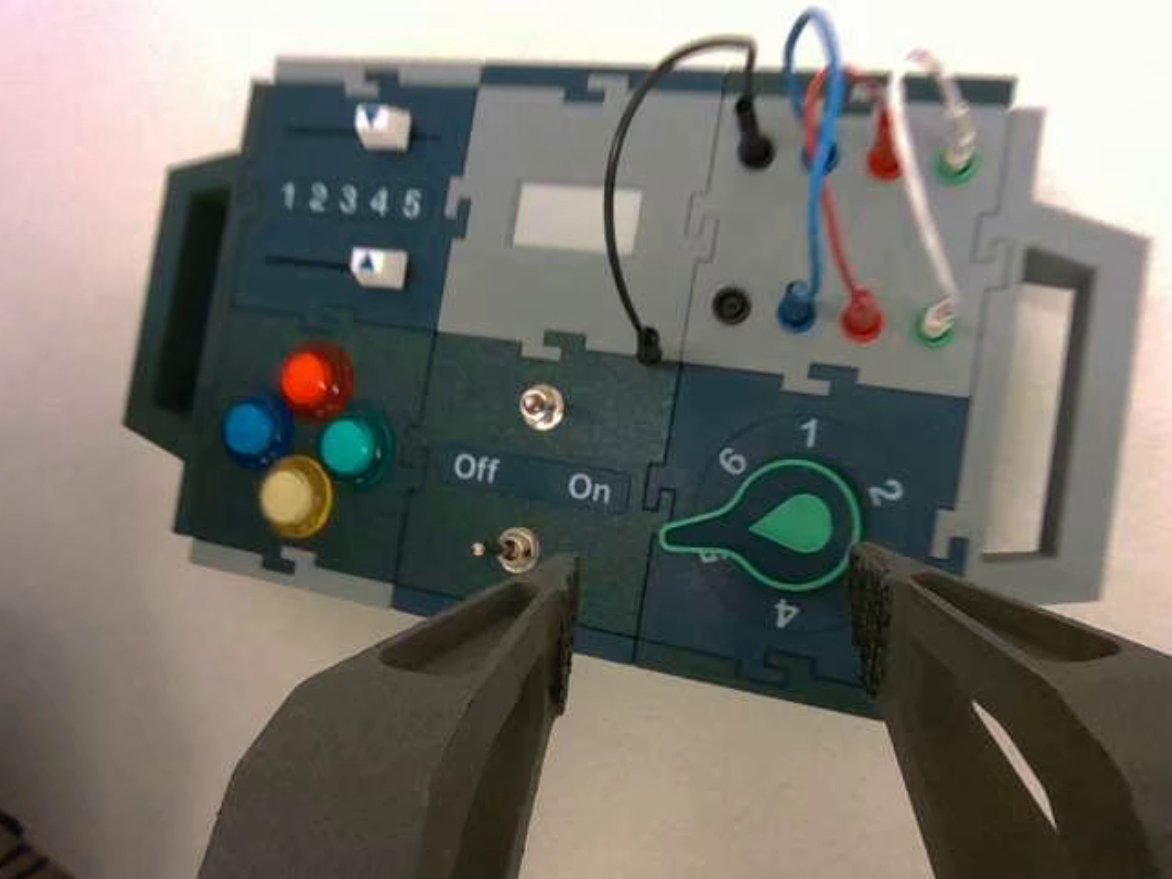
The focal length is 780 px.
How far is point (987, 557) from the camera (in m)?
0.252
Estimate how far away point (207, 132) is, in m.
0.426
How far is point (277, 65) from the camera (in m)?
0.331
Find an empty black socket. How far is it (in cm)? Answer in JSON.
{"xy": [735, 303], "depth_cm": 27.3}
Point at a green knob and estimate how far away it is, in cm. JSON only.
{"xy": [779, 522], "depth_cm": 24.5}
